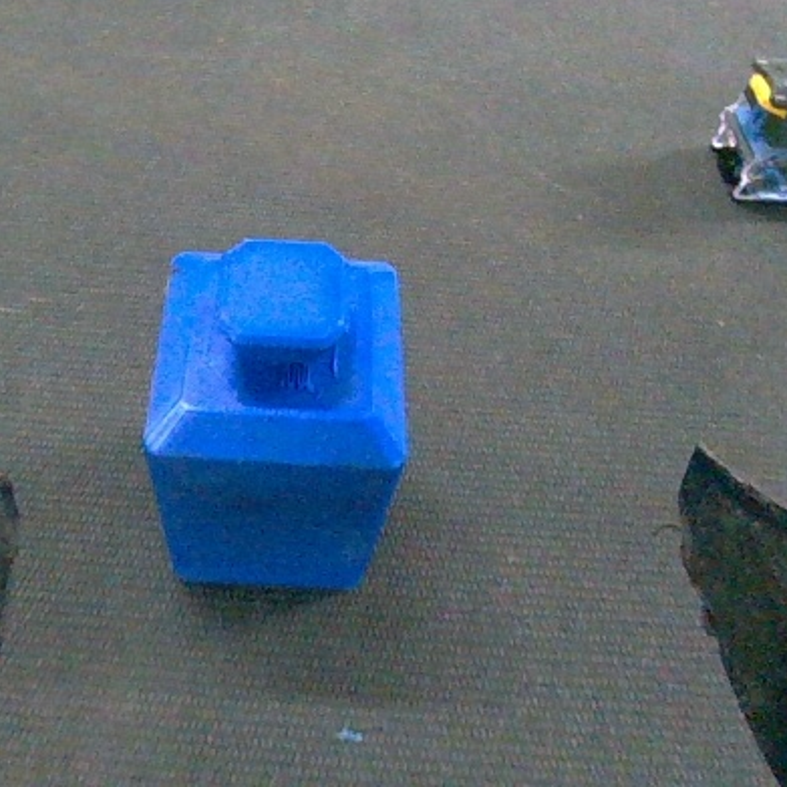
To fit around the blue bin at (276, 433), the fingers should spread 4.5 centimetres.
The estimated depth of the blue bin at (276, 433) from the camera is 13.6 centimetres.
